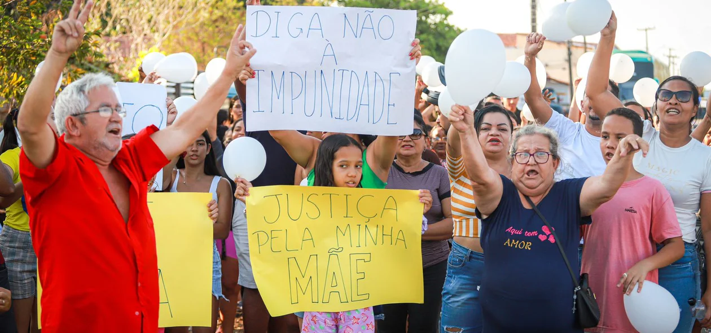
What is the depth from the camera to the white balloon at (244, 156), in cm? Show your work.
Edges: (247, 136), (247, 181)
Real size parallel to the image plane ~ 29.0 cm
Apparent size = 181 - 136 = 45 px
Focal length ~ 650 px
Distance from the camera = focal length * real size / apparent size = 650 * 29.0 / 45 = 418.9 cm
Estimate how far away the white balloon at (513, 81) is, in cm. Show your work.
Edges: (522, 63), (506, 97)
Real size parallel to the image plane ~ 29.7 cm
Apparent size = sqrt((522 - 506)**2 + (97 - 63)**2) = 38 px
Distance from the camera = focal length * real size / apparent size = 650 * 29.7 / 38 = 508.0 cm
